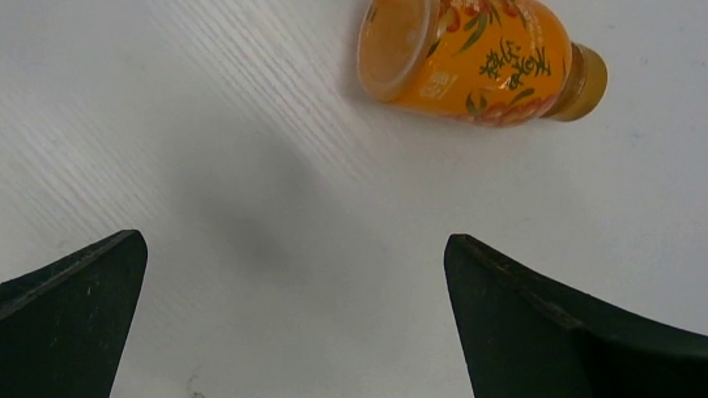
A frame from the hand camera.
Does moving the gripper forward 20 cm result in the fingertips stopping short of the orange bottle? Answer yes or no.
no
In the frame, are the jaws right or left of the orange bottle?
left
